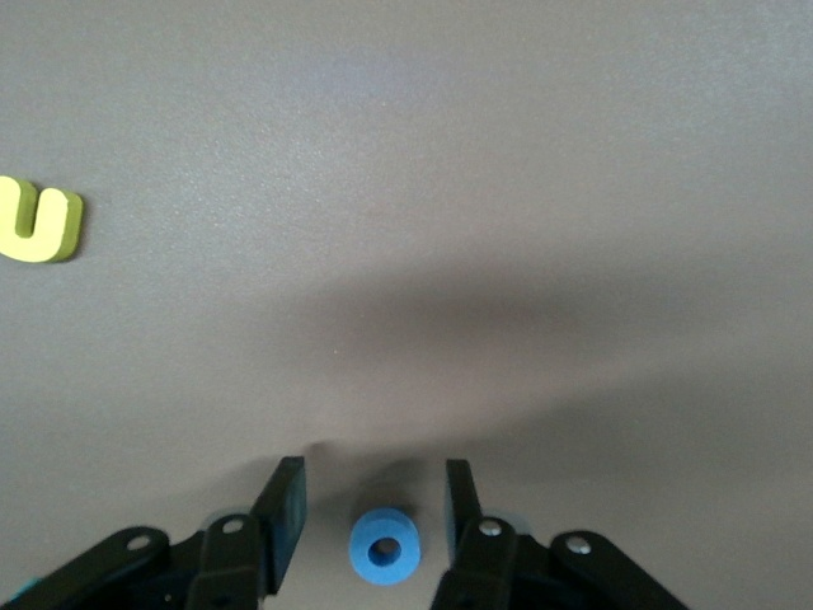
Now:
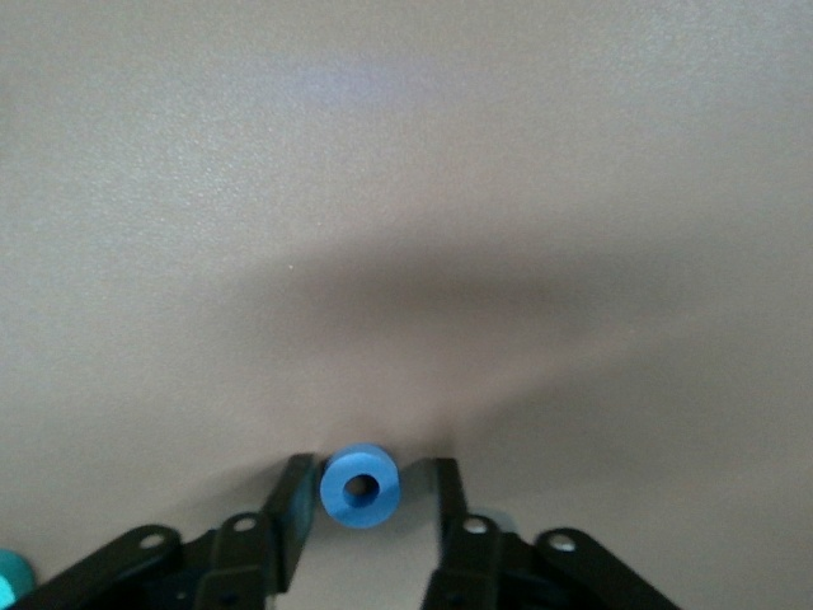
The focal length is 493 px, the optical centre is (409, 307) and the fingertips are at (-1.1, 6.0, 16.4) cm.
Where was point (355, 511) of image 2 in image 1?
[377, 569]
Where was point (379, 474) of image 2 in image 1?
[401, 538]
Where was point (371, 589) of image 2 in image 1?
out of view
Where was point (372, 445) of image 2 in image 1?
[395, 508]
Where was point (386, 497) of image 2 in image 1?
[407, 558]
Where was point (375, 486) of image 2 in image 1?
[397, 548]
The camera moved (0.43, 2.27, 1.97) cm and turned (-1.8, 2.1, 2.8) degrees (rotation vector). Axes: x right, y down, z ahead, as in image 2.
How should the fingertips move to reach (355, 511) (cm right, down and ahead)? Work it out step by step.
Same point in image 1: (377, 569)
Lens distortion: small
With the camera's turn undone = (377, 569) rotated by (1.8, -2.1, -2.8) degrees = (372, 552)
Shift in y = 552 - 511 = 41 px
Pixels from centre = 552 - 307 = 245 px
Depth = (focal length * move down - pixels from centre * move ahead) / shift = (493 * 2.27 - 245 * 1.97) / 41 = (1119.11 - 482.65) / 41 = 636.46 / 41 = 15.5 cm
Right of the camera = (x - centre x) * depth / focal length = (355 - 409) * 15.5 / 493 = -1.7 cm
Down from the camera = (y - centre y) * depth / focal length = (511 - 307) * 15.5 / 493 = 6.4 cm
From the fingertips = (right, down, depth) - fingertips = (-1.7, 6.4, 15.5) - (-1.1, 6.0, 16.4) = (-0.6, 0.4, -0.9) cm
Would closing now pinch that exact spot? yes
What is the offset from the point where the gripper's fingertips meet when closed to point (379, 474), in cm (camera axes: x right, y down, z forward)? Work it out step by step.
Same point in image 1: (401, 538)
Lens distortion: small
With the camera's turn undone = (401, 538) rotated by (1.8, -2.1, -2.8) degrees = (394, 520)
Shift in y = 520 - 474 = 46 px
Pixels from centre = 520 - 307 = 213 px
Depth = (focal length * move down - pixels from centre * move ahead) / shift = (493 * 2.27 - 213 * 1.97) / 46 = (1119.11 - 419.61) / 46 = 699.5 / 46 = 15.2 cm
Right of the camera = (x - centre x) * depth / focal length = (379 - 409) * 15.2 / 493 = -0.9 cm
Down from the camera = (y - centre y) * depth / focal length = (474 - 307) * 15.2 / 493 = 5.1 cm
From the fingertips = (right, down, depth) - fingertips = (-0.9, 5.1, 15.2) - (-1.1, 6.0, 16.4) = (0.2, -0.9, -1.2) cm
Would closing now pinch that exact spot? yes
